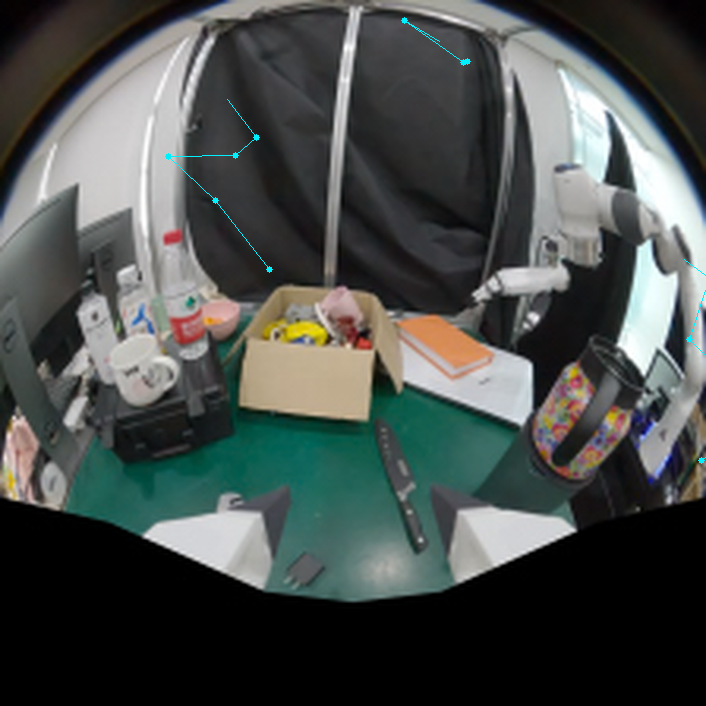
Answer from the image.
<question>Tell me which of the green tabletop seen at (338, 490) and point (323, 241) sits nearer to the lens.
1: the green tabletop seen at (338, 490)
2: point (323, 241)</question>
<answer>1</answer>
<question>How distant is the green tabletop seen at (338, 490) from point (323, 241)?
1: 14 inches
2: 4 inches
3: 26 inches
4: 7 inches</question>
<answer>3</answer>
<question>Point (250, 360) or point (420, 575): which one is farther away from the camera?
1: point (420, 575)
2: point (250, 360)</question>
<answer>2</answer>
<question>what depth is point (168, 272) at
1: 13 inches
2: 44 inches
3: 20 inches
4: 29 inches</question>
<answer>1</answer>
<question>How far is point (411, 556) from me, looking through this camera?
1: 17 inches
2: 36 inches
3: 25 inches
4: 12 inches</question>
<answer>4</answer>
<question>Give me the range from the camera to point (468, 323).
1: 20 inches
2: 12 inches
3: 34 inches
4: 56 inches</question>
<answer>3</answer>
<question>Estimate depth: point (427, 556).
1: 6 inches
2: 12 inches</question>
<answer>2</answer>
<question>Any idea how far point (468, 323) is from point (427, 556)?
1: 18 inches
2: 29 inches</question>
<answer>2</answer>
